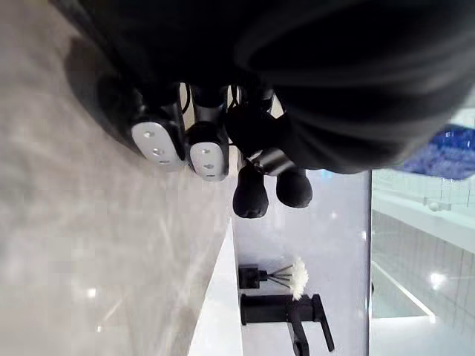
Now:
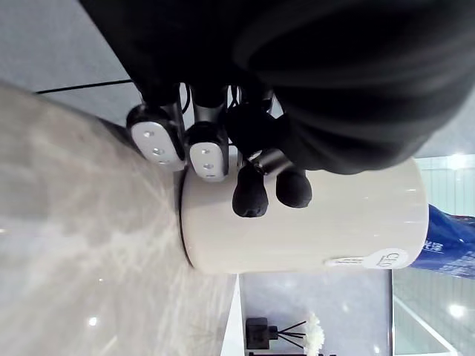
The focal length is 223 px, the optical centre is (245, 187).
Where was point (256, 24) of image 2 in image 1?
on the gripper
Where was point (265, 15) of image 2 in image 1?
on the gripper
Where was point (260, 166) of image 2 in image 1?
on the gripper
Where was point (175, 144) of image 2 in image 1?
on the gripper
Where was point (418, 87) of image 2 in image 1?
on the gripper
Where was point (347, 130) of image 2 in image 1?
on the gripper
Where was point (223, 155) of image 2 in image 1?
on the gripper
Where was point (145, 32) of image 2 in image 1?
on the gripper
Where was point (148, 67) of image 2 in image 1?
on the gripper
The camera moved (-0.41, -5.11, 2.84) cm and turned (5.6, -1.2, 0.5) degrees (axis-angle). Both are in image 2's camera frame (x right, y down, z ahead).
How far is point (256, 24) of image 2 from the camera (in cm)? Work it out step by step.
Same point in image 1: it moves with the camera, so can't triangulate
Estimated depth ≈ 5.1 cm
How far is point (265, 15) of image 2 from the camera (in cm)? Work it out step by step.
Same point in image 1: it moves with the camera, so can't triangulate
Estimated depth ≈ 4.9 cm
